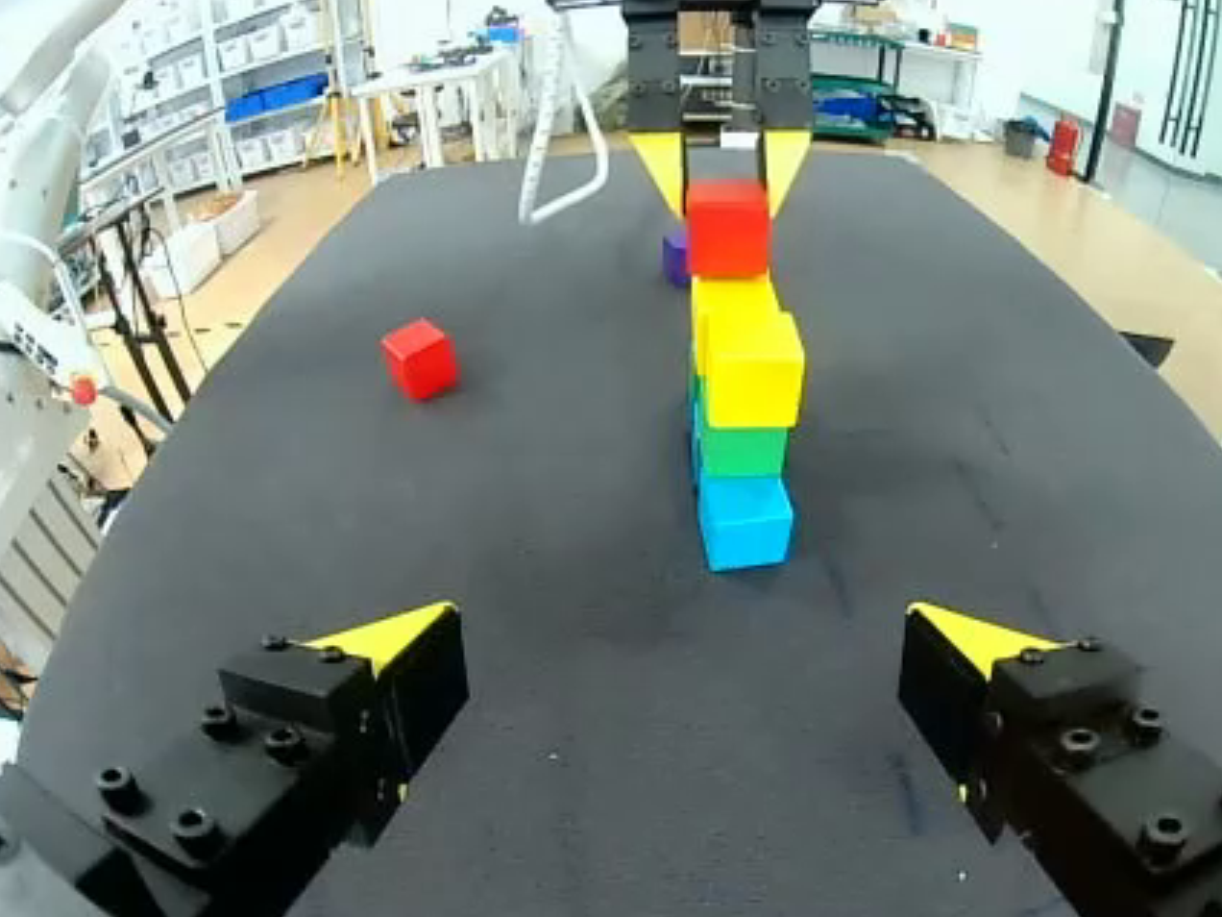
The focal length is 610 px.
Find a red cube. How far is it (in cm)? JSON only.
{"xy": [727, 211], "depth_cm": 21.6}
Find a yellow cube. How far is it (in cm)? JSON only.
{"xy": [753, 370], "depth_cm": 19.6}
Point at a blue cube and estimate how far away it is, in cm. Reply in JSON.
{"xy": [747, 514], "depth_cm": 21.9}
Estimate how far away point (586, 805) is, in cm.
15.6
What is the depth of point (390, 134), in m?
3.523
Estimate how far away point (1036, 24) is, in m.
3.850
